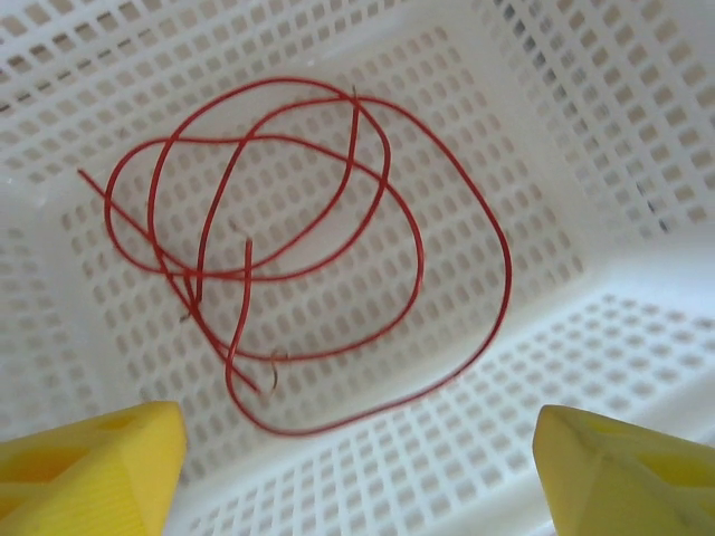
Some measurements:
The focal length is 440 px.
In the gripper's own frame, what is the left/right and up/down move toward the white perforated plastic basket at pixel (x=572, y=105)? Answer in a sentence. The in-plane displacement from the gripper axis to the white perforated plastic basket at pixel (x=572, y=105) amounts to 10.9 centimeters right and 4.6 centimeters up.
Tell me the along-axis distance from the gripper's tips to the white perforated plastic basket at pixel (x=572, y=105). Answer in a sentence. Depth-wise, along the approach, the white perforated plastic basket at pixel (x=572, y=105) lies in front of the fingers by 17.0 centimeters.
